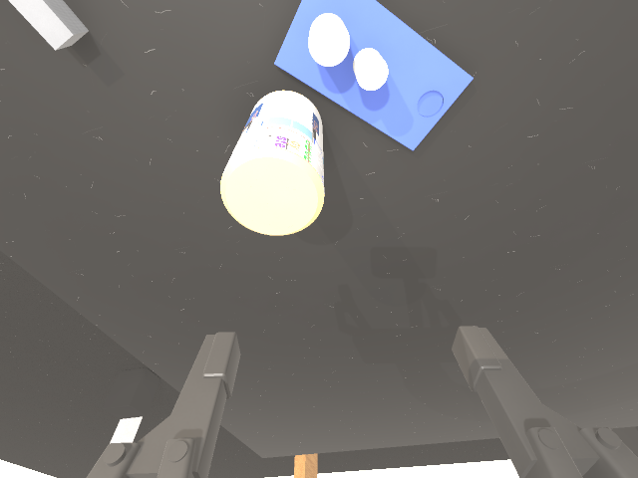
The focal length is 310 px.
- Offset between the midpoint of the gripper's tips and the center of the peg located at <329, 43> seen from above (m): 0.065
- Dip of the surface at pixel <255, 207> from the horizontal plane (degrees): 0
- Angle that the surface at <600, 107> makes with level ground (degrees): 0
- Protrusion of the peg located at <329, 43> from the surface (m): 0.034
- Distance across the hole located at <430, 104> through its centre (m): 0.022
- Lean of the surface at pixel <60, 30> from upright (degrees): 89
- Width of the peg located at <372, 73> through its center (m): 0.023
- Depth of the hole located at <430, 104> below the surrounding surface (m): 0.003
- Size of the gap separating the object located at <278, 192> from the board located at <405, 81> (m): 0.010
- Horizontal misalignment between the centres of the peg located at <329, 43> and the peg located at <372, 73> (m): 0.037
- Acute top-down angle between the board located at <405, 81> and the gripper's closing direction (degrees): 30
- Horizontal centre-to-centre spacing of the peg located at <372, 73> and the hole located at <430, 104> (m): 0.065
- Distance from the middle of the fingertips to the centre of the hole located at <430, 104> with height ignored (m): 0.087
